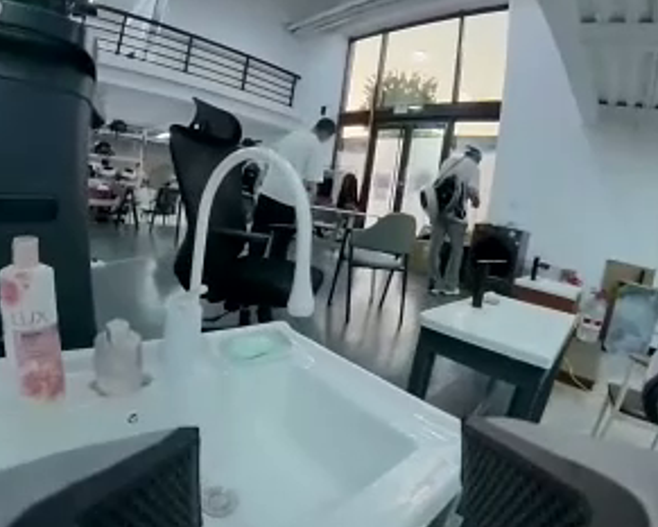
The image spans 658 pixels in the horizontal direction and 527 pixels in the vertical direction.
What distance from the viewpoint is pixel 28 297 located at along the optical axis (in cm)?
31.0

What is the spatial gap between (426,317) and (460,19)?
601.4 cm

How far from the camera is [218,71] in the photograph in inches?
219.17

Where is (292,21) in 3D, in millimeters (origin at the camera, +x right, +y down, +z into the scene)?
(-731, -5042, 6217)

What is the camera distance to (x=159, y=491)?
0.064 m

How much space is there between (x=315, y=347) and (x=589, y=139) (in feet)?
15.619

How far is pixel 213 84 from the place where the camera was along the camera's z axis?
555.0cm

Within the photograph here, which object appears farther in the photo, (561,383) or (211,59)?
(211,59)

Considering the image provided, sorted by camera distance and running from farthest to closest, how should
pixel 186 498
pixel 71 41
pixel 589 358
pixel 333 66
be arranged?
1. pixel 333 66
2. pixel 589 358
3. pixel 71 41
4. pixel 186 498

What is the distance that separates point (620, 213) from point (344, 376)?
4.629 m

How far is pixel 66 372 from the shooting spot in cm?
40.2

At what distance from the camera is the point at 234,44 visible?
554.9 centimetres

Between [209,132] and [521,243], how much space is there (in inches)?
142.20

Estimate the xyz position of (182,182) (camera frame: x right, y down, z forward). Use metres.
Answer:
(-0.562, -0.314, 1.226)

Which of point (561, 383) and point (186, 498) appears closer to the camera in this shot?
point (186, 498)

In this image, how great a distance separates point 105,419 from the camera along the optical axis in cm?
38.6

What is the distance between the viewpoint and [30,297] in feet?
1.023

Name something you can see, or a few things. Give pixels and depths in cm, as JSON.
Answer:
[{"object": "bottle", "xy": [28, 324], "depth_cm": 31.4}]
